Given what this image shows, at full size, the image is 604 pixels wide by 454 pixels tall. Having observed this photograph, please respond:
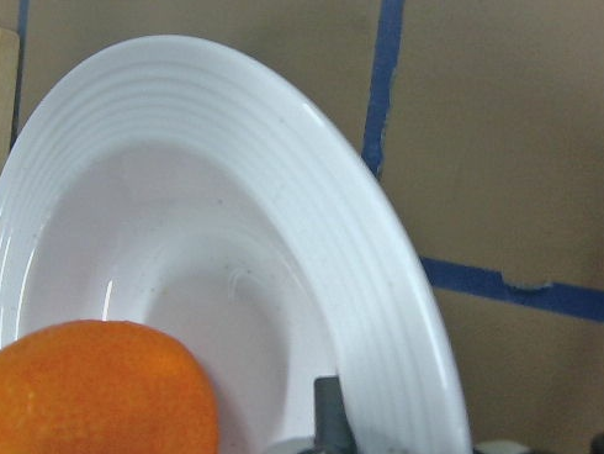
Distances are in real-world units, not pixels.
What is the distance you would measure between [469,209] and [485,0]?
74 mm

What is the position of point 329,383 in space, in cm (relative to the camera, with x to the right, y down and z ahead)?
(0.7, 4.1, 15.3)

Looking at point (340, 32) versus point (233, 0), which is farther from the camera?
point (233, 0)

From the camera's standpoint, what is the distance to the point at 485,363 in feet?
0.663

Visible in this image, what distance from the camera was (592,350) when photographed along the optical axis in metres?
0.184

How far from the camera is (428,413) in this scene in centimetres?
11.2

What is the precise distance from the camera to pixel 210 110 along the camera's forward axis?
15.6cm

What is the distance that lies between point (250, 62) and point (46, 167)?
11.1cm

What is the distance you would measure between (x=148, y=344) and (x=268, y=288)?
46 millimetres

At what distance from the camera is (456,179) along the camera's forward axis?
20.6 cm

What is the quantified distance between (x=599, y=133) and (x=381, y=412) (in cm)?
12.1

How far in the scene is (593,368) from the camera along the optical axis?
0.184 metres

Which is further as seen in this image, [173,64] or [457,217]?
[457,217]

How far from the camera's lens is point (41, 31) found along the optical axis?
33.1 cm

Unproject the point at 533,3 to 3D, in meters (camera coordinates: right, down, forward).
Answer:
(0.078, -0.076, 0.191)

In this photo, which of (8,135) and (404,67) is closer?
(404,67)

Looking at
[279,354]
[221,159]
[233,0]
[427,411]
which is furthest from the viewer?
[233,0]

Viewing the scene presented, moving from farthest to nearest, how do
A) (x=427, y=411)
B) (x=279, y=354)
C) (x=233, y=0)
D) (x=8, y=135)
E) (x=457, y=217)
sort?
1. (x=8, y=135)
2. (x=233, y=0)
3. (x=457, y=217)
4. (x=279, y=354)
5. (x=427, y=411)

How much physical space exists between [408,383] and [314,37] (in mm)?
164

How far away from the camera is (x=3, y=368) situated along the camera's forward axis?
16.5 cm

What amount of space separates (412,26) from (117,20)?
0.541ft

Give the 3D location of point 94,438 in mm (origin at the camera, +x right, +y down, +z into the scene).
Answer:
(-56, 57, 158)

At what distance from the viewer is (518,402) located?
196 mm
